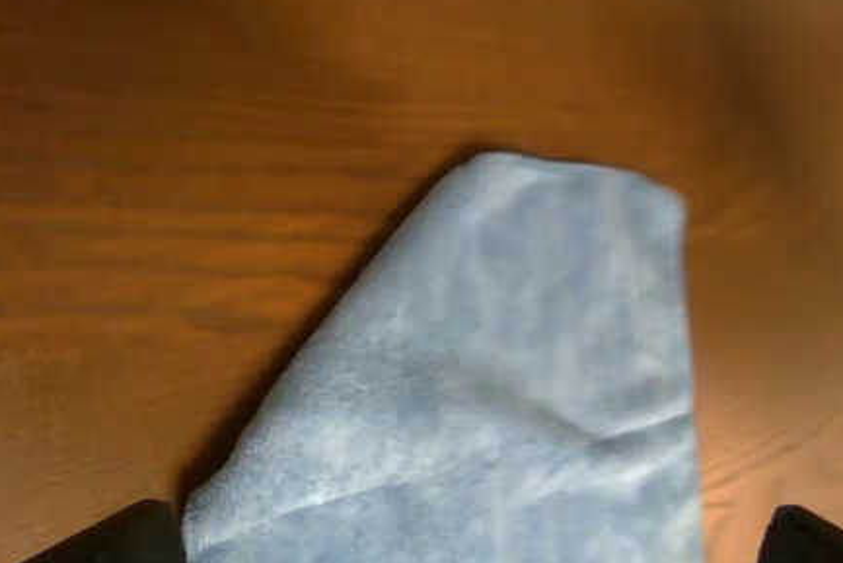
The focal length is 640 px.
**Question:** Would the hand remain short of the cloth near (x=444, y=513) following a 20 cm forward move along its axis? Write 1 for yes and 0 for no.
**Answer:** 0

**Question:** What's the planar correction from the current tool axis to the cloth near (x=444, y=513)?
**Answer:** left: 0.9 cm, down: 13.8 cm

